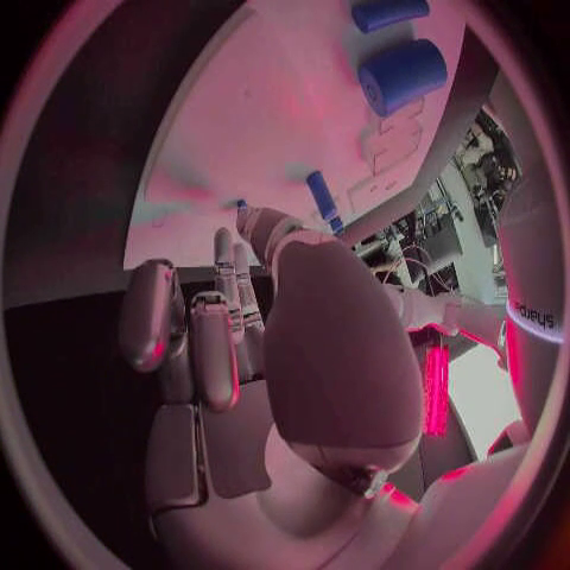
Which is nearest the camera out of the peg @ (322, 196) and the spot at (216, 143)?
the spot at (216, 143)
Now find how far the spot at (285, 201) is from the peg @ (322, 196). Answer in centimeters.
5.8 cm
Give me the depth of the spot at (252, 114). Answer in centimeters.
7.7 cm
Where along the depth axis is the spot at (245, 118), counting from the camera? Answer in centimeters.
7.7 cm
The spot at (285, 201) closer than the spot at (328, 214)? Answer yes or no.
no
